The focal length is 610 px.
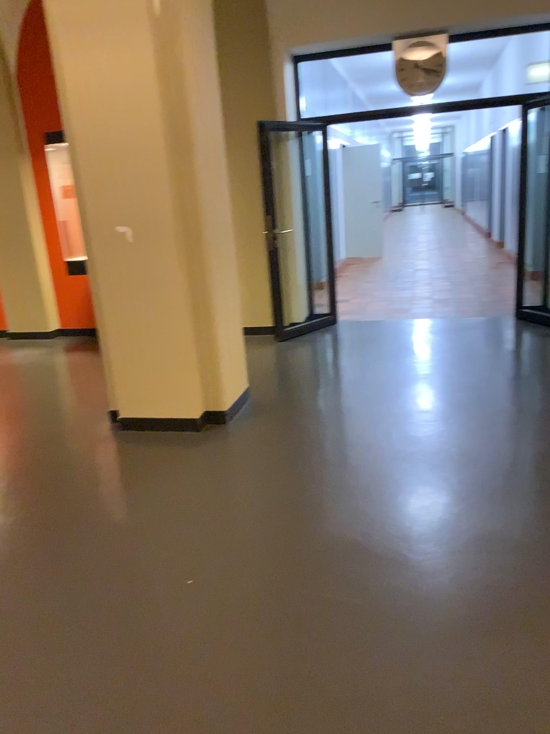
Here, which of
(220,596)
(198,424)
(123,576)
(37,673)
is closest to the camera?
(37,673)

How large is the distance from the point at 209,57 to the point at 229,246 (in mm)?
1109

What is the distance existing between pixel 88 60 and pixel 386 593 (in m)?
3.06

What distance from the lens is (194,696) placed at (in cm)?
179

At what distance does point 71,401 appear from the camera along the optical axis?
464 centimetres

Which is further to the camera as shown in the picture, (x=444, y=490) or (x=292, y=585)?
(x=444, y=490)

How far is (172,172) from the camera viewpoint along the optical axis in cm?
348

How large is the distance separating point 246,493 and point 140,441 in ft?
3.28

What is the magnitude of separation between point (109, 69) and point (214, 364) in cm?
177

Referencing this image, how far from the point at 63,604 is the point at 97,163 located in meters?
2.38

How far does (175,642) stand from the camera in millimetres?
2021

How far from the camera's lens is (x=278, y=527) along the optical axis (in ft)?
8.75

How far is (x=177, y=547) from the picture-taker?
2.57m

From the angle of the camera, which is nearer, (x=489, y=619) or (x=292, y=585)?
(x=489, y=619)

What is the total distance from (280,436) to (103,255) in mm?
1518

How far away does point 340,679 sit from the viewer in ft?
5.96

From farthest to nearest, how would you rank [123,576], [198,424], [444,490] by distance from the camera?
[198,424] → [444,490] → [123,576]

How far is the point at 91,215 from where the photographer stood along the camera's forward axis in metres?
3.61

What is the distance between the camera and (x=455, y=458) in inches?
125

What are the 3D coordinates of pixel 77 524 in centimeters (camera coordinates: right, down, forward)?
(-91, 76, 281)

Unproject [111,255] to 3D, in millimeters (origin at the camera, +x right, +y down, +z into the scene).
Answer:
(-965, -617, 3633)

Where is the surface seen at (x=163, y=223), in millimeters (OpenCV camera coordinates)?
(-637, -779, 3516)

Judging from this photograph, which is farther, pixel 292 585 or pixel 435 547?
pixel 435 547
